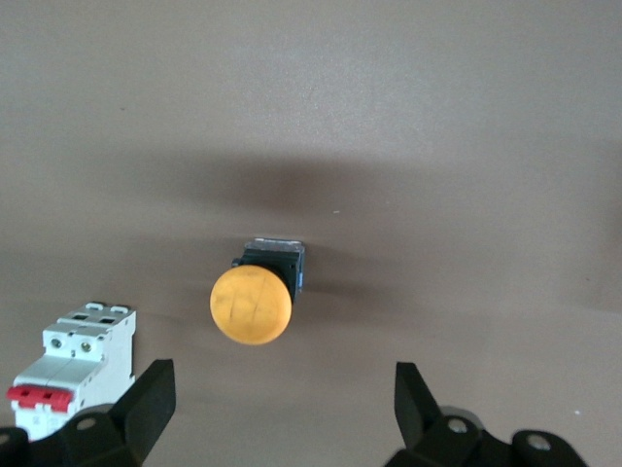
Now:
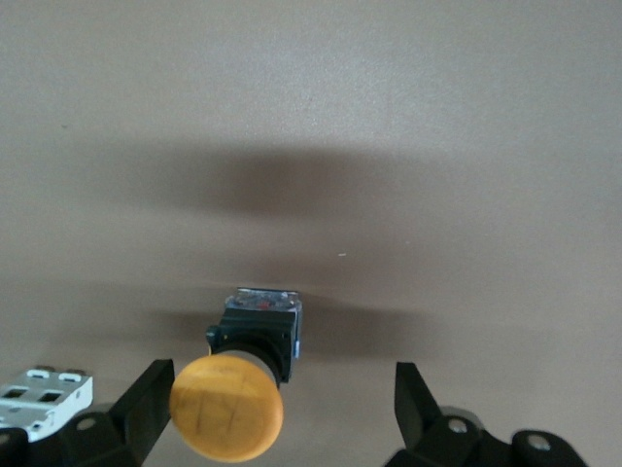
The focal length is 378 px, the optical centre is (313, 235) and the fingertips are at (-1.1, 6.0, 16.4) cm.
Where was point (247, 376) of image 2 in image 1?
[267, 278]
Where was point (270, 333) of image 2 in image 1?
[280, 263]
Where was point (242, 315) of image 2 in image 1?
[259, 253]
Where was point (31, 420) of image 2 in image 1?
[97, 333]
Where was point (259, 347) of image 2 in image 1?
[274, 268]
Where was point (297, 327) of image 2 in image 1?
[301, 263]
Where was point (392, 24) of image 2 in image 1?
[375, 32]
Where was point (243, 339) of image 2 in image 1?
[261, 264]
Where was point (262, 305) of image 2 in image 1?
[274, 248]
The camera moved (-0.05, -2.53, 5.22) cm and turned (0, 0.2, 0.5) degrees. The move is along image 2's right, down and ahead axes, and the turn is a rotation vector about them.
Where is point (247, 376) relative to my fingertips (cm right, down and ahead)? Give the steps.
Same point in image 1: (267, 278)
Lens distortion: small
With the camera's turn undone = (267, 278) rotated by (0, -0.2, -0.5) degrees = (266, 278)
Disparity in y = 278 - 376 = -98 px
Pixels from centre = 278 - 235 = 43 px
Depth = (focal length · move down - pixels from centre · move ahead) / disparity = (378 · (-2.53) - 43 · 5.22) / (-98) = (-956.34 - 224.46) / (-98) = -1180.8 / (-98) = 12.0 cm
Right of the camera = (x - centre x) · depth / focal length = (247 - 313) · 12.0 / 378 = -2.1 cm
Down from the camera = (y - centre y) · depth / focal length = (376 - 235) · 12.0 / 378 = 4.5 cm
From the fingertips = (right, down, depth) - fingertips = (-2.1, 4.5, 12.0) - (-1.1, 6.0, 16.4) = (-1.0, -1.5, -4.4) cm
Between the fingers? no
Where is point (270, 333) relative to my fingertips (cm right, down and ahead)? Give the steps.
Same point in image 1: (280, 263)
Lens distortion: small
With the camera's turn undone = (280, 263) rotated by (0, -0.2, -0.5) degrees = (279, 263)
Disparity in y = 263 - 333 = -70 px
Pixels from centre = 263 - 235 = 28 px
Depth = (focal length · move down - pixels from centre · move ahead) / disparity = (378 · (-2.53) - 28 · 5.22) / (-70) = (-956.34 - 146.16) / (-70) = -1102.5 / (-70) = 15.8 cm
Right of the camera = (x - centre x) · depth / focal length = (270 - 313) · 15.8 / 378 = -1.8 cm
Down from the camera = (y - centre y) · depth / focal length = (333 - 235) · 15.8 / 378 = 4.1 cm
From the fingertips = (right, down, depth) - fingertips = (-1.8, 4.1, 15.8) - (-1.1, 6.0, 16.4) = (-0.7, -1.9, -0.6) cm
Between the fingers? no
